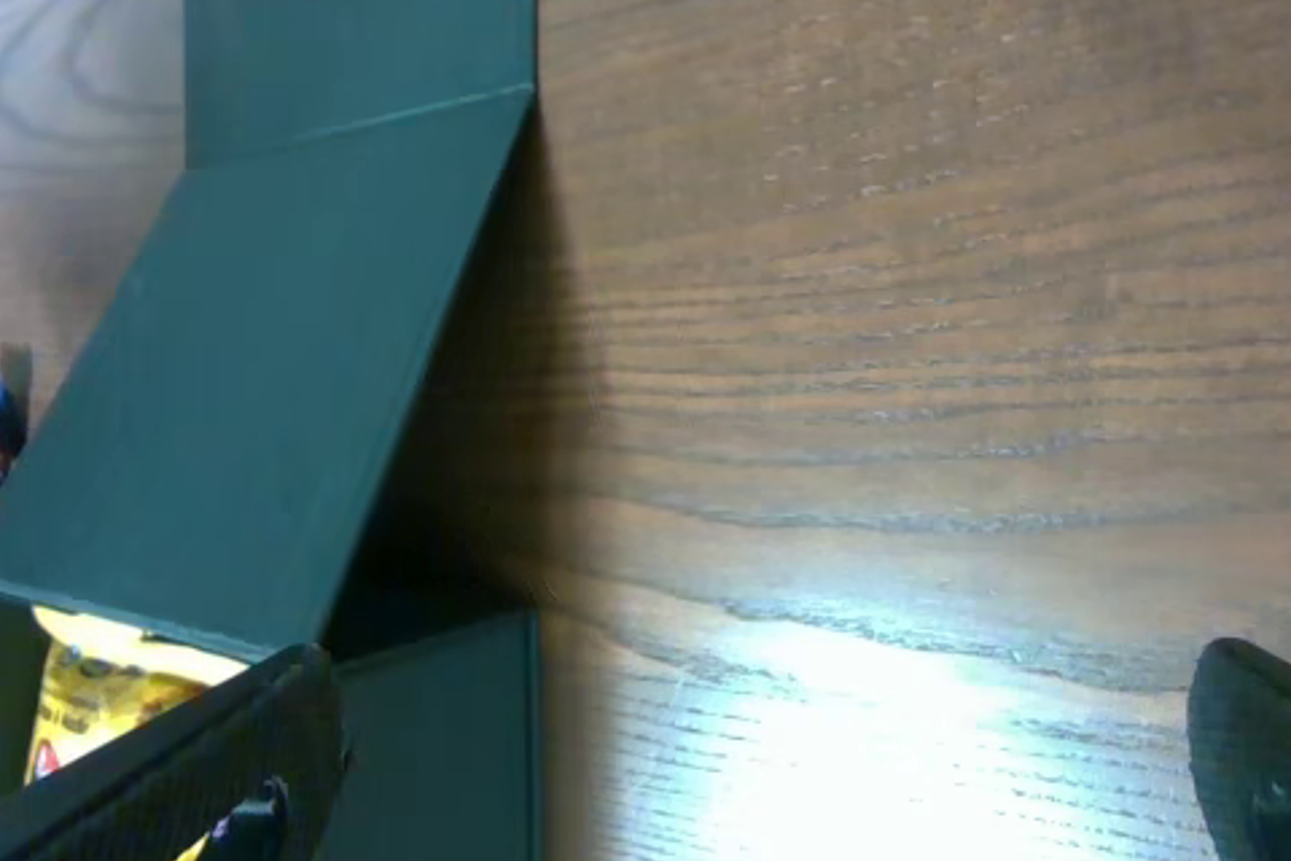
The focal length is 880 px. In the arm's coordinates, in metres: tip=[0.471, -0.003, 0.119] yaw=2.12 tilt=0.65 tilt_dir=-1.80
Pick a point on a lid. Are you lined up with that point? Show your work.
Lid: pixel (178, 515)
Where the gripper would land if lowered straight down: (1011, 543)
Gap right in the image ≈ -0.229 m
Gap up in the image ≈ -0.001 m
Image right, in the arm's axes = (cos(yaw), sin(yaw)) = (cos(2.12), sin(2.12)) = (-0.522, 0.853)
Image up, in the arm's axes = (-sin(yaw), cos(yaw)) = (-0.853, -0.522)
Move = gap right × image right + gap up × image up = -0.229 × (-0.522, 0.853) + (-0.001) × (-0.853, -0.522) = (0.120, -0.195) m
Target = tip + move = (0.471, -0.003) + (0.120, -0.195) = (0.591, -0.198) m
Distance to move = √(0.120² + (-0.195)²) = 0.229 m
Lined up (within 0.02 m)? 0.229 ≥ 0.02, so no
